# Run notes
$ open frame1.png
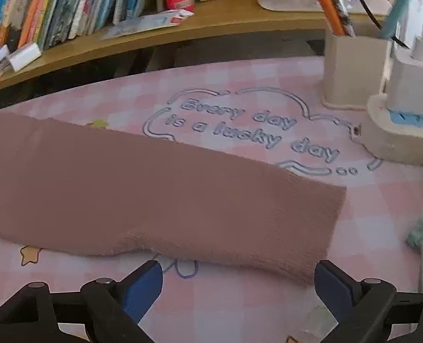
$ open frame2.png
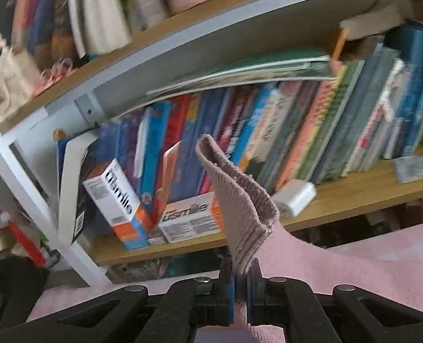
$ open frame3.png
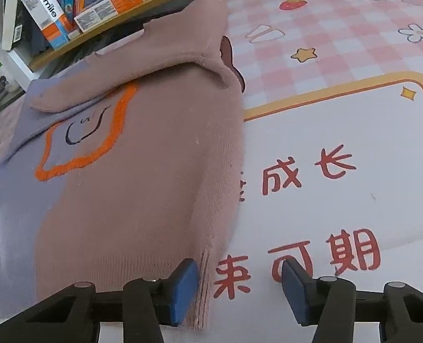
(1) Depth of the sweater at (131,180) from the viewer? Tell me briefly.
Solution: The sweater at (131,180) is at a depth of 249 millimeters.
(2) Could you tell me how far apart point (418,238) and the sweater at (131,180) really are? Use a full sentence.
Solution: Measured in 3D, the distance from point (418,238) to the sweater at (131,180) is 212 millimeters.
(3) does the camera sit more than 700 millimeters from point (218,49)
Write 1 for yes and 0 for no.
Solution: 0
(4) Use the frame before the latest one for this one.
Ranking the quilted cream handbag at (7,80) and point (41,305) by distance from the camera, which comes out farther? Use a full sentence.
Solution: Of the quilted cream handbag at (7,80) and point (41,305), the camera is farther from point (41,305).
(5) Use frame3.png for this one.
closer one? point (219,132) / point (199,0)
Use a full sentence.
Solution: Of point (219,132) and point (199,0), the camera is closer to point (219,132).
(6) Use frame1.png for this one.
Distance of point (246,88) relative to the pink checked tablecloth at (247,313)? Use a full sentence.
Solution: Measured in 3D, the distance from the pink checked tablecloth at (247,313) to point (246,88) is 220 millimeters.
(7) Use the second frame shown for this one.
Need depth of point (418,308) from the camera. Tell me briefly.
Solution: Along the camera's viewing axis, point (418,308) is 248 millimeters out.
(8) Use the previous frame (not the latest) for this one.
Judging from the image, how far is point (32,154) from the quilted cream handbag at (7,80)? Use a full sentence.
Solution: In the real scene, point (32,154) and the quilted cream handbag at (7,80) are separated by 172 millimeters, point to point.
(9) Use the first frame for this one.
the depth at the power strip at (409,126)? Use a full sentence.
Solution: The estimated depth of the power strip at (409,126) from the camera is 190 millimeters.
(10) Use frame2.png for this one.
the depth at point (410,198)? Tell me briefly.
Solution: Point (410,198) appears at a camera distance of 346 millimeters.
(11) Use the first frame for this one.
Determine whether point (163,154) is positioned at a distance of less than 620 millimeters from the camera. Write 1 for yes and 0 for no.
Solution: 1
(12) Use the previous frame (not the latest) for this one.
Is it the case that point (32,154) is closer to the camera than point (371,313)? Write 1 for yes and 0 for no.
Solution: 0
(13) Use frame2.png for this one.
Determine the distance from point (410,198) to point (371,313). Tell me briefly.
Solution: Between point (410,198) and point (371,313), the distance is 357 millimeters.
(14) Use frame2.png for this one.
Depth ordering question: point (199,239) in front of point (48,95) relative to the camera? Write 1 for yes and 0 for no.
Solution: 0
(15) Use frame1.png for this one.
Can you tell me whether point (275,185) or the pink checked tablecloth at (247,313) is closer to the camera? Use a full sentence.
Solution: Of the two, point (275,185) and the pink checked tablecloth at (247,313), the one nearest the camera is the pink checked tablecloth at (247,313).
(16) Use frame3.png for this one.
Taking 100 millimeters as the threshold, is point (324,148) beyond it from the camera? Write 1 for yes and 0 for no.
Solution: 1
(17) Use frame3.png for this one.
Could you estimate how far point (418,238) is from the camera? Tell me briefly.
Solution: Point (418,238) sits 140 millimeters from the camera.
